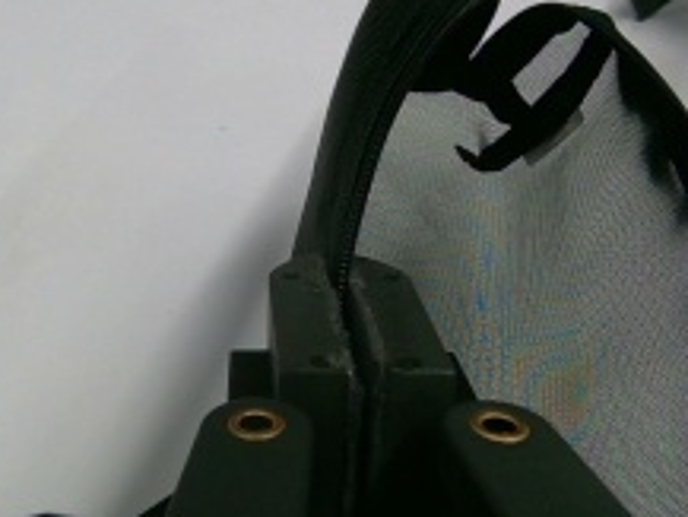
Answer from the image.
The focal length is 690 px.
I need the actual distance from the spot at column 14, row 169 to the spot at column 629, row 302, not the on-screen one. (Unit: centimeters)
Answer: 23.1 centimetres
In terms of distance from the camera, does the spot at column 137, row 20 exceed the spot at column 14, row 169?
Answer: yes
Do you think the spot at column 106, row 448 or the spot at column 233, row 4 is closer to the camera?
Answer: the spot at column 106, row 448
Work out how far the spot at column 239, row 261 is from the camera's viewpoint. (Unit: centimeters)
Answer: 24.9 centimetres
What is the depth value of the spot at column 629, row 302 in centimeters?
Answer: 22.8 centimetres
What's the camera's distance to the spot at column 131, row 407 in centimeters?
Answer: 21.1 centimetres
